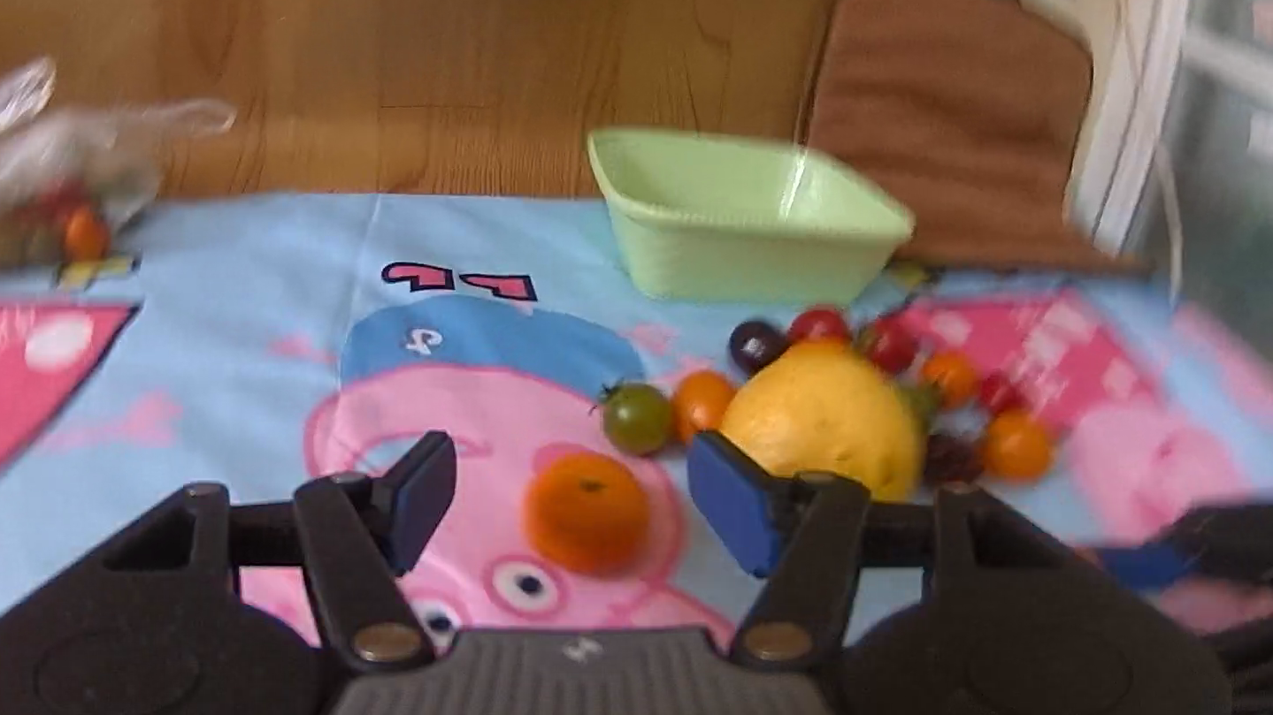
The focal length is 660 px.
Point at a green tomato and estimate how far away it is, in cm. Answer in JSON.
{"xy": [636, 408], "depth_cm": 23.2}
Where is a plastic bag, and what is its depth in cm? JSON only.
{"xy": [76, 148], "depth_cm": 31.1}
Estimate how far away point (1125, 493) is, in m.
0.22
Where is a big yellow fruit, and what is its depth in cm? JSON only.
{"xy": [818, 408], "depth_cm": 18.4}
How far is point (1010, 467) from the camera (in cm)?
22.5
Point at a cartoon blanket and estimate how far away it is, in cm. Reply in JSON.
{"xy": [263, 345], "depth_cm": 27.3}
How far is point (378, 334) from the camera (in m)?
0.29
